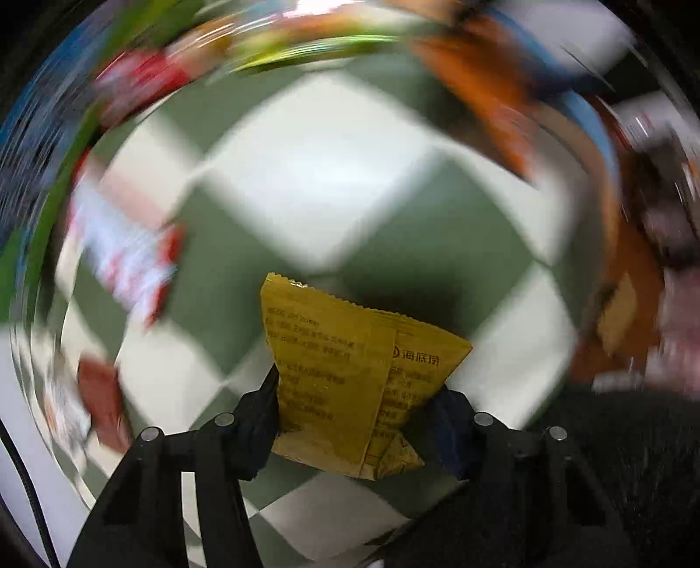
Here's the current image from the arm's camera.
Does the point at <336, 161> sit beyond the 16 centimeters mark from the camera? Answer in JSON.
Answer:
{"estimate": false}
Does the point at <439, 396> sit beyond the 5.2 centimeters mark from the camera? Answer in JSON.
Answer:
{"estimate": true}
Does the point at <543, 389> sit beyond the 8.5 centimeters mark from the camera? Answer in JSON.
Answer:
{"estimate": true}
Does the point at <365, 235> sit beyond the 30 centimeters mark from the camera? Answer in JSON.
Answer:
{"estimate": false}
Does the point at <579, 309> sit beyond the 8 centimeters mark from the camera? Answer in JSON.
Answer:
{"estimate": true}
Does the point at <504, 336> sit beyond the 7 centimeters mark from the camera? Answer in JSON.
Answer:
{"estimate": true}
Estimate, in the real 3D scene, the distance from the point at <219, 257> to the point at <365, 235>. Give it in centimeters. Answer in JSON.
Answer:
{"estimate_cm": 7.1}
